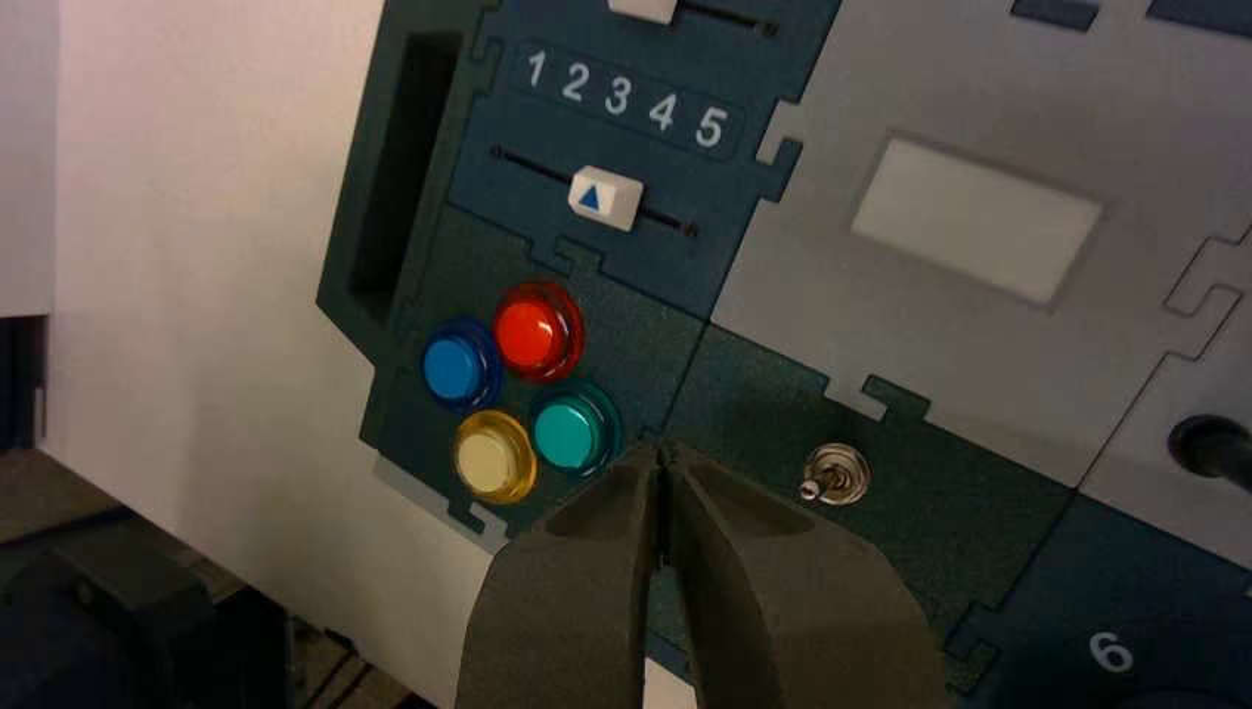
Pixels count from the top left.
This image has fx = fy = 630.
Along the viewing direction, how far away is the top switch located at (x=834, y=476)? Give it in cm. 17 centimeters
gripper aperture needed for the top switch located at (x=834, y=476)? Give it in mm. 17 millimeters
